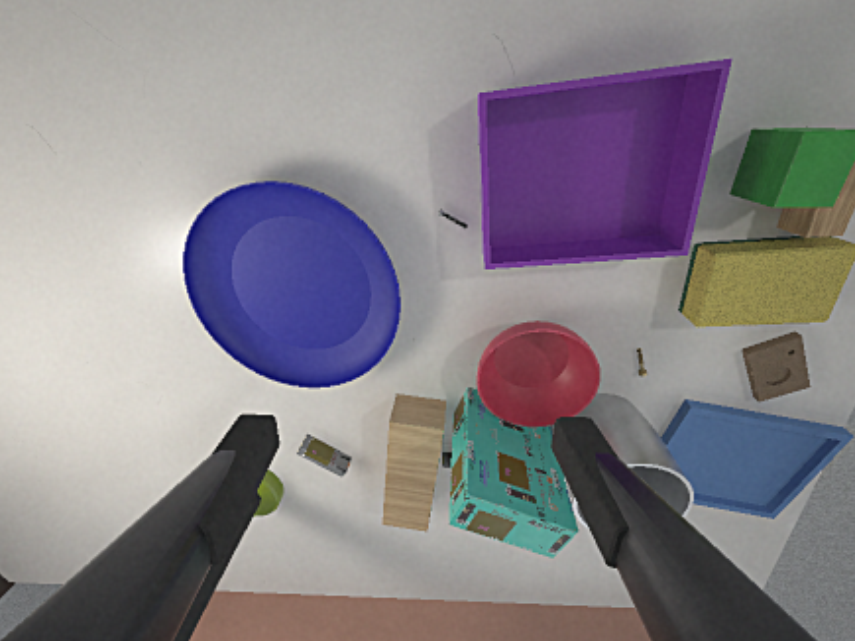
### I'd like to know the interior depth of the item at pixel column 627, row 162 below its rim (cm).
4.2

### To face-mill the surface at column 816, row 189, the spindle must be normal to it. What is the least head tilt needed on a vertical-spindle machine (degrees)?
0

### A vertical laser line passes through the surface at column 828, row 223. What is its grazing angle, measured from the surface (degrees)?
90

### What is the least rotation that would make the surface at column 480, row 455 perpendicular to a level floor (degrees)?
0

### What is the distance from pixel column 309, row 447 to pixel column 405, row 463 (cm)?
12.7

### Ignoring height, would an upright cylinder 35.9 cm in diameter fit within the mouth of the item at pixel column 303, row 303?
Nope

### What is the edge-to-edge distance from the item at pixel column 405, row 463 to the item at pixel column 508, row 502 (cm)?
1.0

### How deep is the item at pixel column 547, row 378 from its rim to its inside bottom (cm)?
4.0

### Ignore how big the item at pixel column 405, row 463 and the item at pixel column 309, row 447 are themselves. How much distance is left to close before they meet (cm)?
5.0

